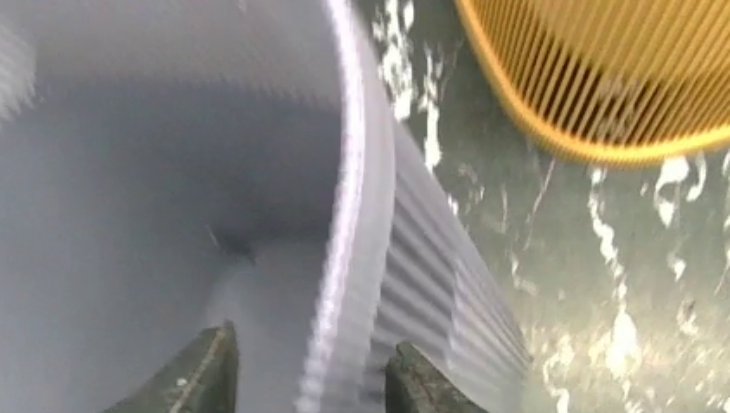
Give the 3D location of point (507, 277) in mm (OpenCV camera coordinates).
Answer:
(85, 43, 454)

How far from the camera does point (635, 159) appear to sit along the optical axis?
0.450 metres

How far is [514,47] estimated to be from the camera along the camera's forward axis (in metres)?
0.431

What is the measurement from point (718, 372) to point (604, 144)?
145 mm

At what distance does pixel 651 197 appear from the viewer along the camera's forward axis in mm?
459

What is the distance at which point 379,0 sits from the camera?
512mm

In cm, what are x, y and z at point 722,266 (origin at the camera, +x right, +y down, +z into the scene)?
(20.7, 3.6, 44.4)

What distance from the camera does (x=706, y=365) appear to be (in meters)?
0.430

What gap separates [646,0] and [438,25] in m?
0.203

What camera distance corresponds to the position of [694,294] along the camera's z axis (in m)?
0.441

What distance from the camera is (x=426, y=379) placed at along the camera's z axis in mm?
116

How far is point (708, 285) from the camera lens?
44.1cm

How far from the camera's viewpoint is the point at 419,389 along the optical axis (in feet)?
0.363

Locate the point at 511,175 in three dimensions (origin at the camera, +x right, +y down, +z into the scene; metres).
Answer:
(0.090, -0.019, 0.471)

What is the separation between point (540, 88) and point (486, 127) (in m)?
0.058
